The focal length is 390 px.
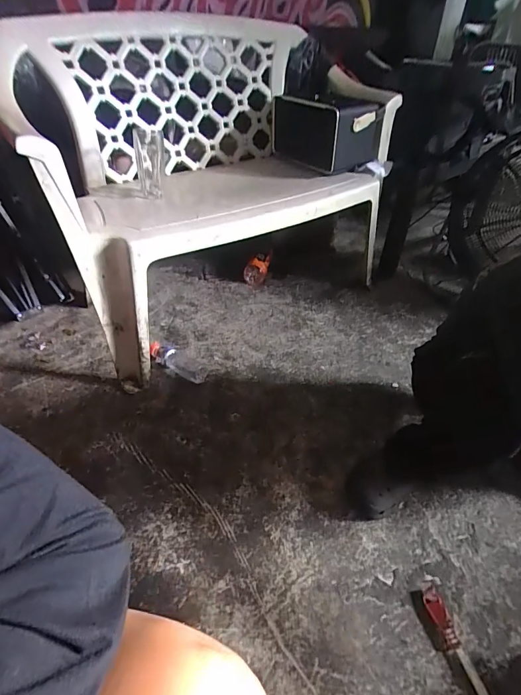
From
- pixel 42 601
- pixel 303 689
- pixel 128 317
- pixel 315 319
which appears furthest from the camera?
pixel 315 319

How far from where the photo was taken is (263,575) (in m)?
0.738

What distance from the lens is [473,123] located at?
4.564 ft

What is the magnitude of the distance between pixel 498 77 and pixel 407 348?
3.315 ft

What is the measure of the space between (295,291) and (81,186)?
0.793m

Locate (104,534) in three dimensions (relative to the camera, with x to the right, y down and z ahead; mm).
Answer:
(-110, 131, 276)

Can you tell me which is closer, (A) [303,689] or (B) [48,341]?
(A) [303,689]

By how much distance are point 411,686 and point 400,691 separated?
0.019 m

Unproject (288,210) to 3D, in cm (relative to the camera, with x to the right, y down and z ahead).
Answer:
(7.6, -37.0, 105.9)

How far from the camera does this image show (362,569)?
754 millimetres

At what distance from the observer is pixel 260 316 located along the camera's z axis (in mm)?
1366

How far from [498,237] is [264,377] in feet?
3.352

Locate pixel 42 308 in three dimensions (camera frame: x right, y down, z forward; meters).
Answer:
(-0.689, -0.122, 1.237)

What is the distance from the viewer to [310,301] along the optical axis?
143.4 cm

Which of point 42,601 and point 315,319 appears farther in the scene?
point 315,319

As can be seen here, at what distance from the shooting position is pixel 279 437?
38.85 inches

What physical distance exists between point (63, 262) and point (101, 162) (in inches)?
15.95

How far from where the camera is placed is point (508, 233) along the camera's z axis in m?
1.377

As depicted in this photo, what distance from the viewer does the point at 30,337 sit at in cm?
120.6

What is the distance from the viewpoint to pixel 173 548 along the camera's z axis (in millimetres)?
771

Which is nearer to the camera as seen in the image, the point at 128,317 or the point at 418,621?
the point at 418,621

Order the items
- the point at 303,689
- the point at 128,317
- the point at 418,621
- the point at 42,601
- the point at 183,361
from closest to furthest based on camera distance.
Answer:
the point at 42,601
the point at 303,689
the point at 418,621
the point at 128,317
the point at 183,361

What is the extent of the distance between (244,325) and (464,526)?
809 mm
